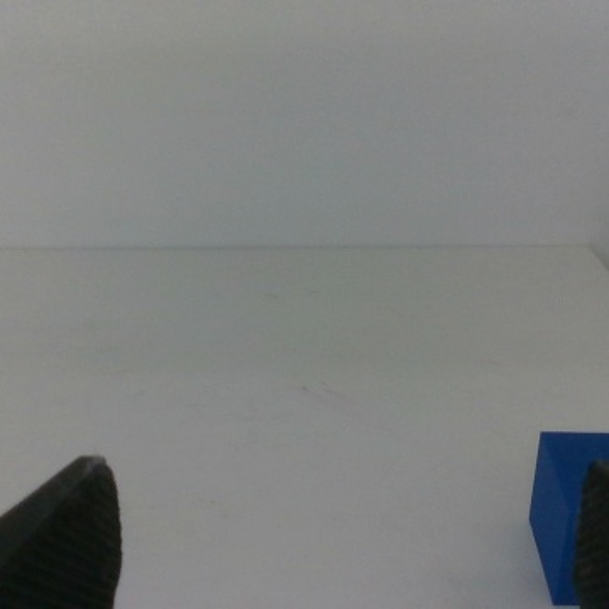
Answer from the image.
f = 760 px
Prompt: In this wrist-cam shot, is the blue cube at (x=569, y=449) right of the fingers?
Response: yes

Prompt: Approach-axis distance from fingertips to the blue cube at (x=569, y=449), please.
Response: Moving straight along its axis, the tool tip reaches the level of the blue cube at (x=569, y=449) after 7 in.

